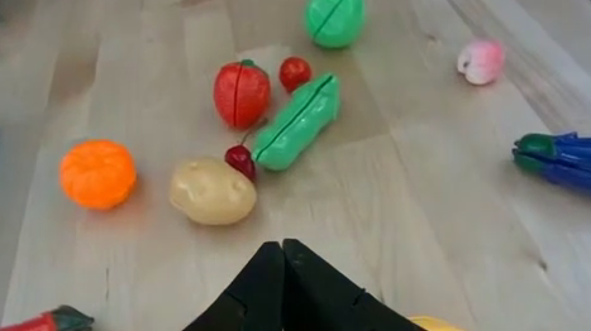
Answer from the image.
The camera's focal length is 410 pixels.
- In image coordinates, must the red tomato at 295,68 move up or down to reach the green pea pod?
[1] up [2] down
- 2
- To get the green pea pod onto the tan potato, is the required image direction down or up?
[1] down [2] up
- 1
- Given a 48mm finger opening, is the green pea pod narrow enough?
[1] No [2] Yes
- 2
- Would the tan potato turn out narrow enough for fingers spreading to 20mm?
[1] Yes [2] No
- 2
